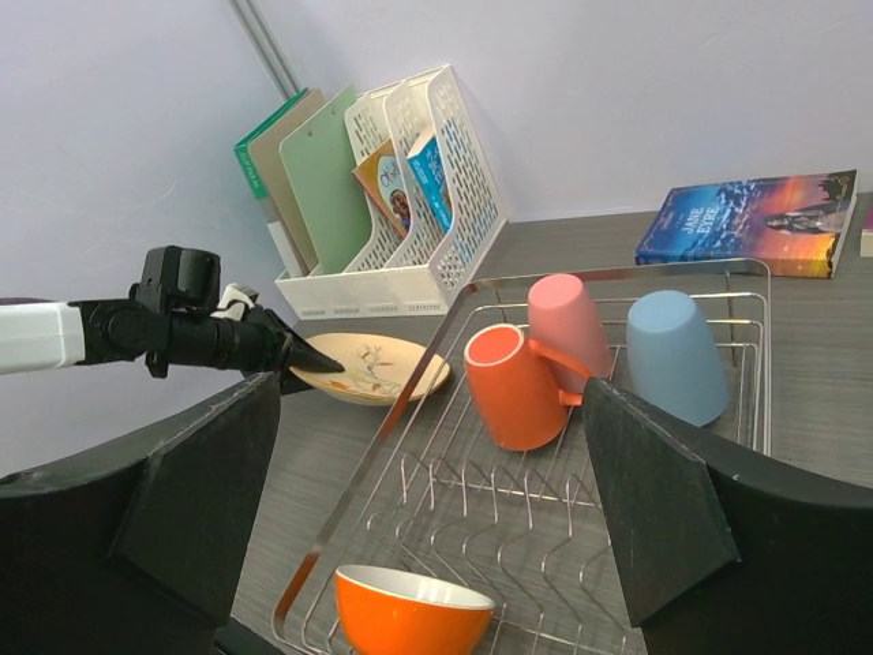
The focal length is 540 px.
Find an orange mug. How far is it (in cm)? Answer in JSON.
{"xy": [523, 405], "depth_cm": 48.0}
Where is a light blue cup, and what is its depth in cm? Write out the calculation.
Position in the image: (677, 369)
Edges: (631, 370), (717, 349)
Size in pixels = sqrt((717 - 631)**2 + (370 - 349)**2) = 89 px
True size ~ 6.8 cm
Depth = focal length * true size / size in pixels = 540 * 6.8 / 89 = 41.3 cm
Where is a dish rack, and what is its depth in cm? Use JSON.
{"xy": [446, 505], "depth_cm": 53.2}
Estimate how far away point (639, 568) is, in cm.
10.9
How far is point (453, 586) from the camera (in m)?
0.425
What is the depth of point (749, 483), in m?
0.075
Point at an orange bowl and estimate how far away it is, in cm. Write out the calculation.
Position in the image: (396, 613)
Edges: (338, 609), (491, 609)
Size in pixels = 491 - 338 = 153 px
True size ~ 10.2 cm
Depth = focal length * true size / size in pixels = 540 * 10.2 / 153 = 36.0 cm
